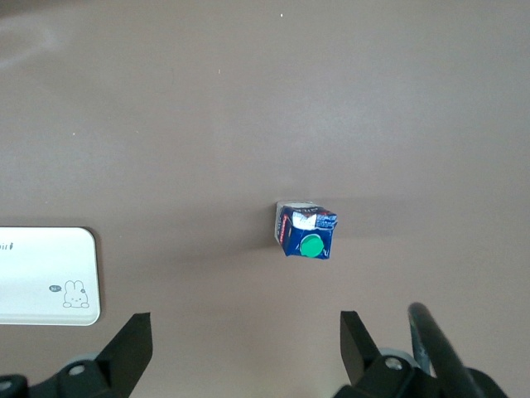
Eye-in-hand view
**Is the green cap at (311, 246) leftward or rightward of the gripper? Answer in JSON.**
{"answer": "right"}

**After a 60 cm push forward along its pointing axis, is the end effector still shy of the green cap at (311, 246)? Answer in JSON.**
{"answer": false}

